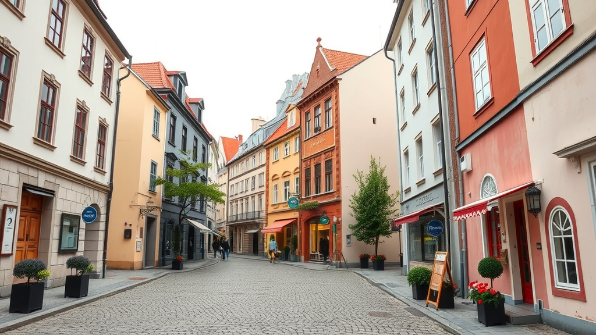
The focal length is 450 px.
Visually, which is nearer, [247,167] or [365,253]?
[365,253]

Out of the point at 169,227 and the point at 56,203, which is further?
the point at 169,227

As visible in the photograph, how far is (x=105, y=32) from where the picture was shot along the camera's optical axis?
17.6m

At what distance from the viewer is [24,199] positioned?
516 inches

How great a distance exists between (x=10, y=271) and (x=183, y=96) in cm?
2109

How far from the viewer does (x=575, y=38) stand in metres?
7.11

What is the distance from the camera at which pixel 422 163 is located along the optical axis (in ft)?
57.3

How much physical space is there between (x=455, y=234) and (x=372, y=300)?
10.4 ft

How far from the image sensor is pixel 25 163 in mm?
12227

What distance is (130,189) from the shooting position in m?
23.1

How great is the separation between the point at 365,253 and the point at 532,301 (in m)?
19.0

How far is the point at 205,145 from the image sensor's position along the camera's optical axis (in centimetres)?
3903

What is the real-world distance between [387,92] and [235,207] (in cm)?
2934

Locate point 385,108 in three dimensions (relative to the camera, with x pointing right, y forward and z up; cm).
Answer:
(591, 3016, 399)

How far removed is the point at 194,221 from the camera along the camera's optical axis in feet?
104

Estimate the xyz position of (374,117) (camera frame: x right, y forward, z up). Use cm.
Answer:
(512, 2991, 333)

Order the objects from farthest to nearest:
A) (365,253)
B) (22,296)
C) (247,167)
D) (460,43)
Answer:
1. (247,167)
2. (365,253)
3. (460,43)
4. (22,296)

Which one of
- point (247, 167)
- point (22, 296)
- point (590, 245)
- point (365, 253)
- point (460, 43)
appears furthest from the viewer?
point (247, 167)

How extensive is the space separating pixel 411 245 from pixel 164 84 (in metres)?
17.8

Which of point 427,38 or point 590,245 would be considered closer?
point 590,245

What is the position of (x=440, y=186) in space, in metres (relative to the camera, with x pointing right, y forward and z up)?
(4.65, 14.52, -0.63)

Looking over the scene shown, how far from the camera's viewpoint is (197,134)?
117 feet

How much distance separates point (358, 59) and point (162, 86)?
49.6 feet
